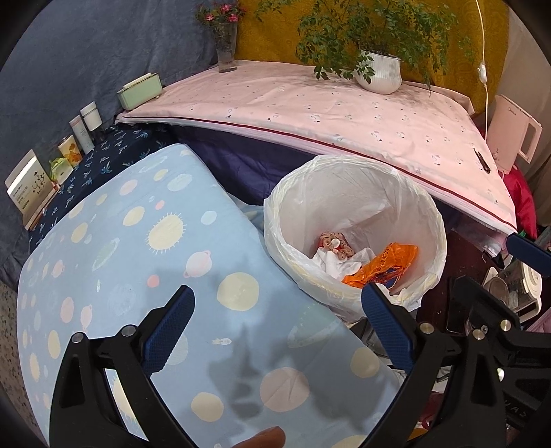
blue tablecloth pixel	(x=137, y=241)
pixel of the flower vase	(x=225, y=48)
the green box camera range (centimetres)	61.0
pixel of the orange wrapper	(x=386, y=264)
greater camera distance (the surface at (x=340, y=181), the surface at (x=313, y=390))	surface at (x=340, y=181)
